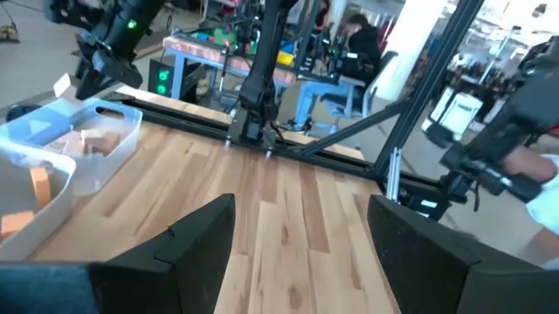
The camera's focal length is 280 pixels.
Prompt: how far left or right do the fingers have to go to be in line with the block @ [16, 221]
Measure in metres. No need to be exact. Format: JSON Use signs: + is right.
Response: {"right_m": -0.33}

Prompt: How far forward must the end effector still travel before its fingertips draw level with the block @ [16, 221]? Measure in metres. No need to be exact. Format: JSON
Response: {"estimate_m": 0.19}

